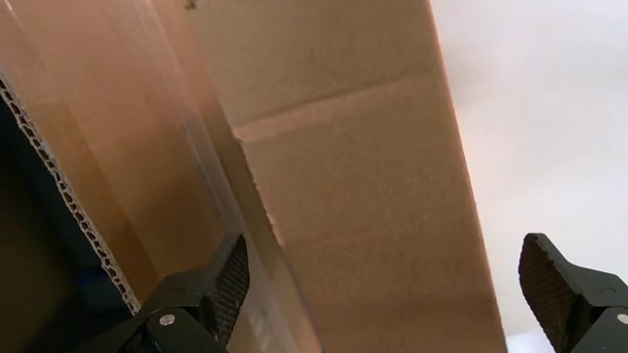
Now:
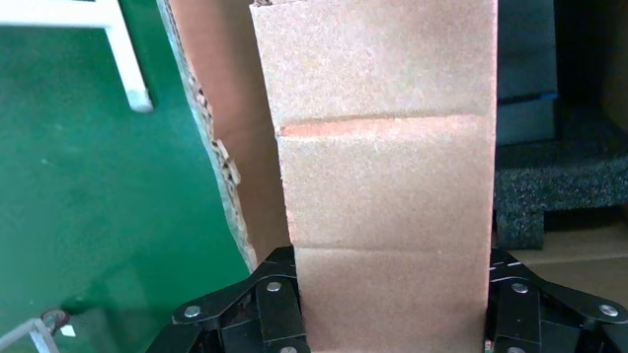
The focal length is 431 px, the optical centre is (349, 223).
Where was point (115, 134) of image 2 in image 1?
out of view
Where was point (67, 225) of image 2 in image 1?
out of view
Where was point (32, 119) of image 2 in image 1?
out of view
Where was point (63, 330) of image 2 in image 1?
out of view
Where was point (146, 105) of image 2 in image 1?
out of view
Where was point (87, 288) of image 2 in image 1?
out of view
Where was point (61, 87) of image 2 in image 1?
out of view
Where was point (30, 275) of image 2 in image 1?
out of view
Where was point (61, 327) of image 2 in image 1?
out of view
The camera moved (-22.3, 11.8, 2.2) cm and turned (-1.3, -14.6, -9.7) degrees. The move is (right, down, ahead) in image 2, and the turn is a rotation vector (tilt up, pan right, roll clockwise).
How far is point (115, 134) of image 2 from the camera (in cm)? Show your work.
Same point in image 1: out of view, so can't triangulate
Depth by eye ≈ 128.3 cm
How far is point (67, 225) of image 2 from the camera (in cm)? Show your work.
Same point in image 1: out of view, so can't triangulate
Depth by eye ≈ 152.2 cm
